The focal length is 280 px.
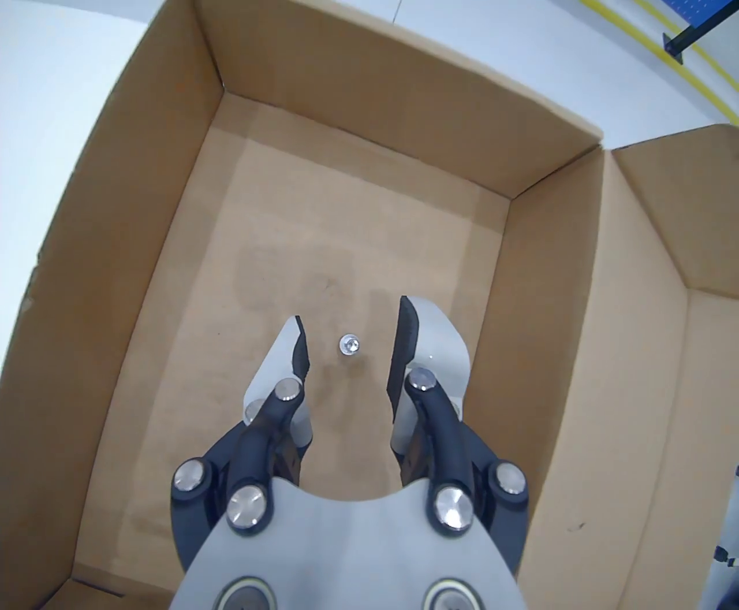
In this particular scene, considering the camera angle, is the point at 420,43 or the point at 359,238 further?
the point at 359,238

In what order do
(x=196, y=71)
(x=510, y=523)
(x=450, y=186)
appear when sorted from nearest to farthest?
1. (x=510, y=523)
2. (x=196, y=71)
3. (x=450, y=186)

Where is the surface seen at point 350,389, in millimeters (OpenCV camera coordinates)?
(-7, 55, 171)

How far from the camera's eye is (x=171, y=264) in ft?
0.513

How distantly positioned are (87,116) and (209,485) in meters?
0.226

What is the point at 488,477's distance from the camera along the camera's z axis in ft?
0.214

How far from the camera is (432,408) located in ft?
0.253

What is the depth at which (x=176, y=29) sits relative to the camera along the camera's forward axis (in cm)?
11.5

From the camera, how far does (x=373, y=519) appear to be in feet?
0.180

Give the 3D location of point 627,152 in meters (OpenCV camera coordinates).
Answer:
(0.134, -0.074, 0.130)

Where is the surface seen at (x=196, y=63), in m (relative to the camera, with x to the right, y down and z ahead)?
(-0.085, -0.121, 0.135)

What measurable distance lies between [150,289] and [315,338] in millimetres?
96

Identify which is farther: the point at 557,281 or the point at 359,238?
the point at 359,238

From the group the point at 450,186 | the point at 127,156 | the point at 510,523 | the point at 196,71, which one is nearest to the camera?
the point at 510,523

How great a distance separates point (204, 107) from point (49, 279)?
0.120 meters

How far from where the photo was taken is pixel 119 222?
0.122m

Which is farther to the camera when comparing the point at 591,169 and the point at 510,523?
the point at 591,169

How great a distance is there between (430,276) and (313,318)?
8.0 centimetres

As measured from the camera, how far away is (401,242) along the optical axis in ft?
0.596

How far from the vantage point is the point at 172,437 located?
152 millimetres

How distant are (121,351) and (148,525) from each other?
97 mm

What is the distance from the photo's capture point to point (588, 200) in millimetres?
136
